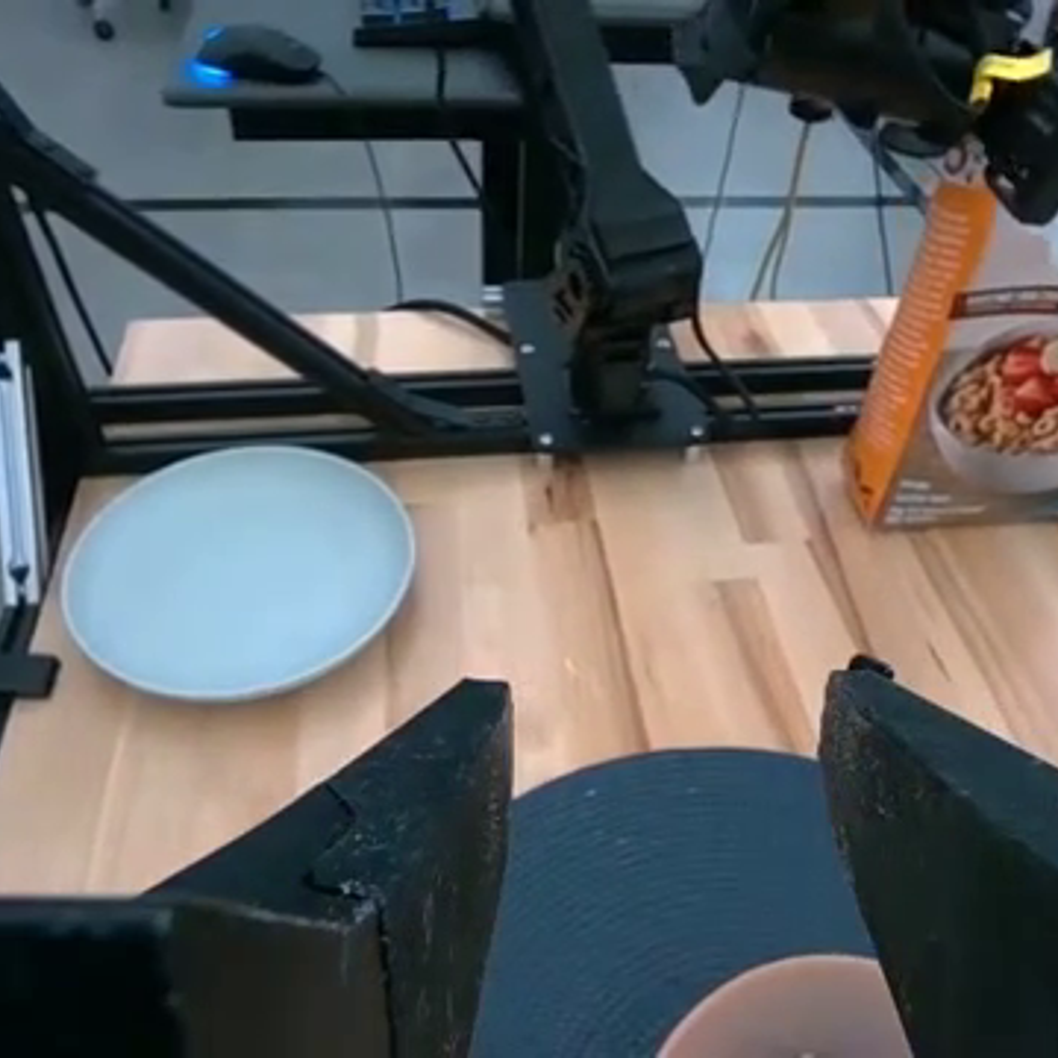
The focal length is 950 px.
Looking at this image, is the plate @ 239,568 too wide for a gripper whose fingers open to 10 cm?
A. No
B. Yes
B
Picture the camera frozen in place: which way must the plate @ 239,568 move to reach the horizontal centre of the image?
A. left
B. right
B
